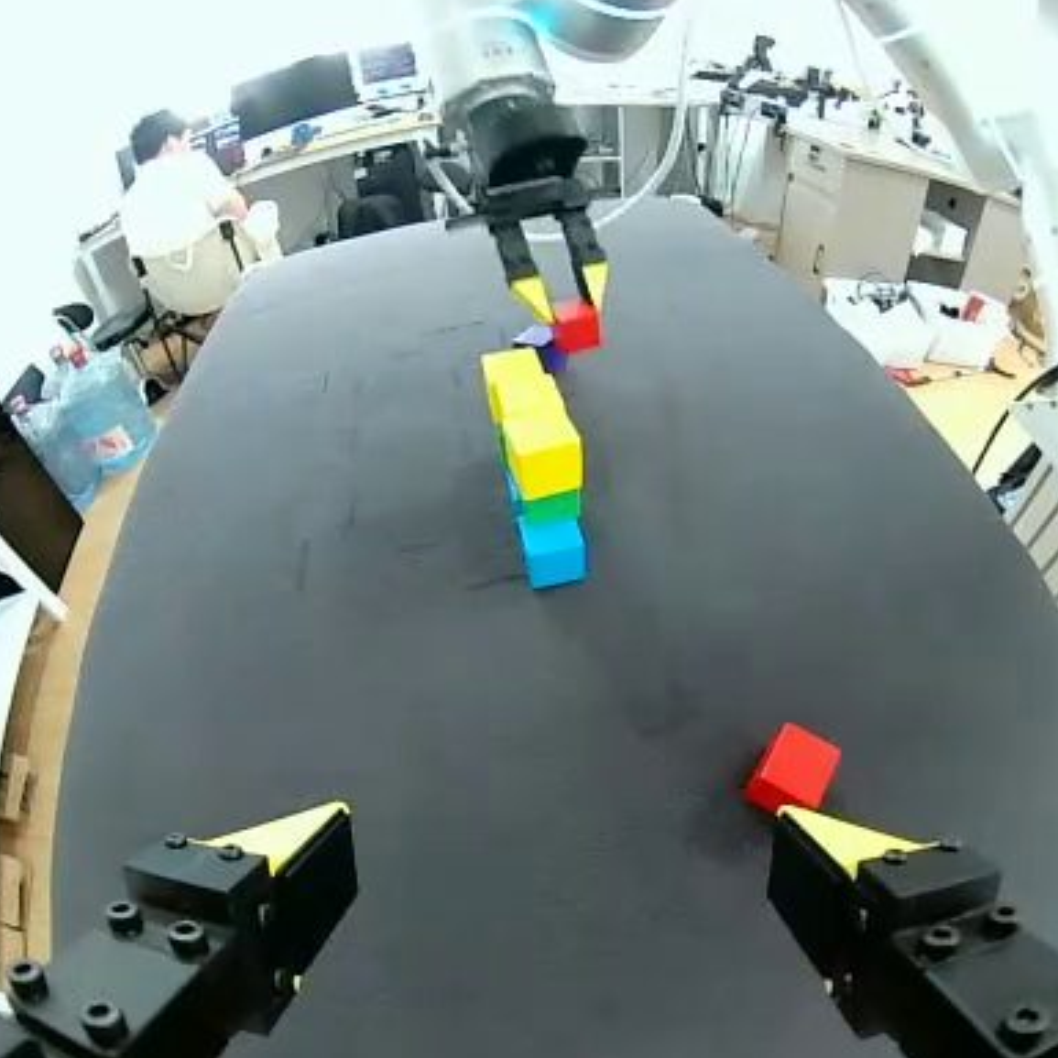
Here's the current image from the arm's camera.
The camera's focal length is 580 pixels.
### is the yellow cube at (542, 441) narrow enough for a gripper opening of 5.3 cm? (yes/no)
Yes.

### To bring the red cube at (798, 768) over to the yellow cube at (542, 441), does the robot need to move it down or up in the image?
Up.

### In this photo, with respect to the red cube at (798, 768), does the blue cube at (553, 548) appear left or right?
Left.

